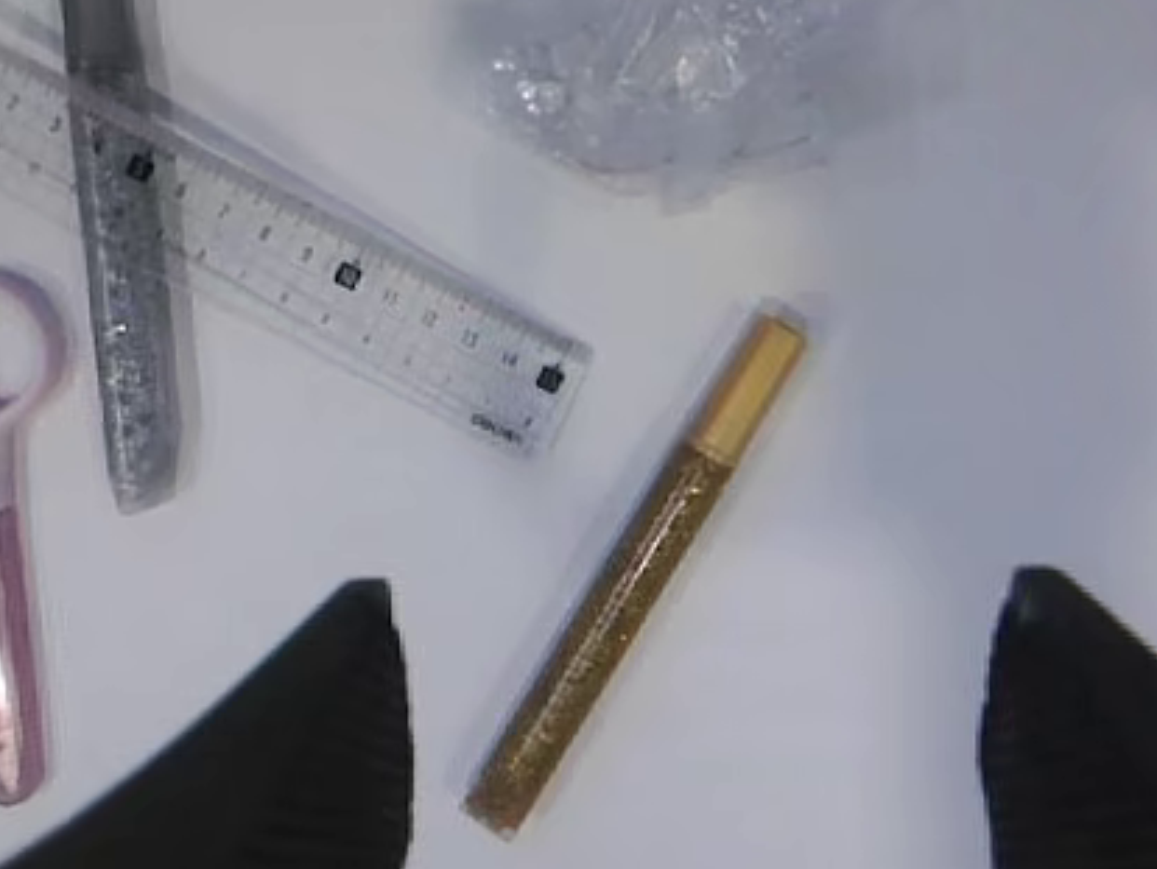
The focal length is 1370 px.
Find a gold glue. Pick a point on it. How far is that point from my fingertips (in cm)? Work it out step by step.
Where the fingertips would meet: pixel (688, 612), depth: about 12.1 cm
Gold glue: pixel (632, 577), depth: about 29.7 cm
Forward = object depth - fingertip depth = 29.7 - 12.1 = 17.6 cm
Right of the fingertips: about -1.4 cm
Down from the fingertips: about 2.9 cm
Total distance = sqrt(forward^2 + right^2 + down^2) = sqrt(17.6^2 + (-1.4)^2 + 2.9^2) = 17.9 cm
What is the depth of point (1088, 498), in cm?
29.8
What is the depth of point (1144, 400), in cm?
29.5
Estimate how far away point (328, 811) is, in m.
0.10
